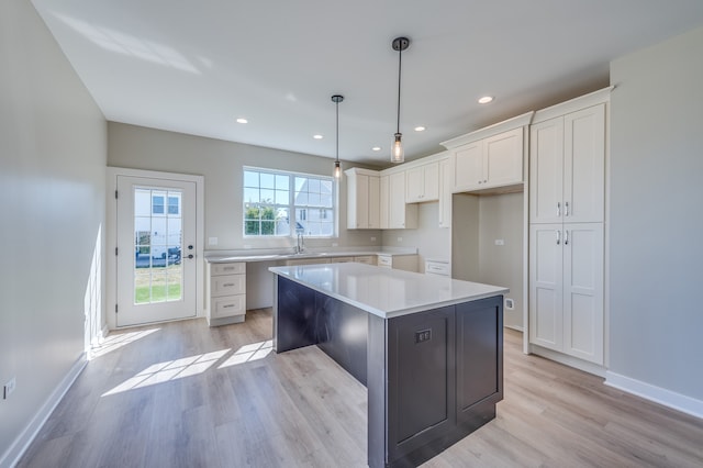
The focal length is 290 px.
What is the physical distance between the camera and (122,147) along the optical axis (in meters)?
3.73

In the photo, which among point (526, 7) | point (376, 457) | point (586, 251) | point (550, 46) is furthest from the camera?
point (586, 251)

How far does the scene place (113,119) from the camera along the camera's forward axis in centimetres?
359

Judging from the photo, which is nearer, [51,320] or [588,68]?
[51,320]

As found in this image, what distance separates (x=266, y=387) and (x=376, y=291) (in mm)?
1339

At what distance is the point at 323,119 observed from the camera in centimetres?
354

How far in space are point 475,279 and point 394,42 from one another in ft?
10.3

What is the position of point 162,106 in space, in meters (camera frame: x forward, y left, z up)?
(3.21, 2.10, 1.42)

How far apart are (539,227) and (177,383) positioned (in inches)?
142

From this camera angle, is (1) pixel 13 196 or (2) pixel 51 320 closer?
(1) pixel 13 196

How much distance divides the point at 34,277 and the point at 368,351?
7.03 ft

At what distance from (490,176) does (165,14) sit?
126 inches

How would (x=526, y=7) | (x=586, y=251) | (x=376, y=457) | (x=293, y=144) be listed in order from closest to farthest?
(x=376, y=457), (x=526, y=7), (x=586, y=251), (x=293, y=144)

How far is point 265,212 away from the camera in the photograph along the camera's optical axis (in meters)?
4.85

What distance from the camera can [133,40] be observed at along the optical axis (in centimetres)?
212

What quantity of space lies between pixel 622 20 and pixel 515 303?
9.60ft

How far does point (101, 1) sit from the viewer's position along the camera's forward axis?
1.76 meters

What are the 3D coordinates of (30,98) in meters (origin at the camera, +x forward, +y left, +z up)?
(1.79, 1.99, 0.84)

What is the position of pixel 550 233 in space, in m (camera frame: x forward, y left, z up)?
(2.84, -1.95, 0.01)

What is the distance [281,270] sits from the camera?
9.18 feet

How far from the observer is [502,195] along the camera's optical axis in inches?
150

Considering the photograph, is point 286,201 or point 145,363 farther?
point 286,201

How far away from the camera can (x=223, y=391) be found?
7.52 feet
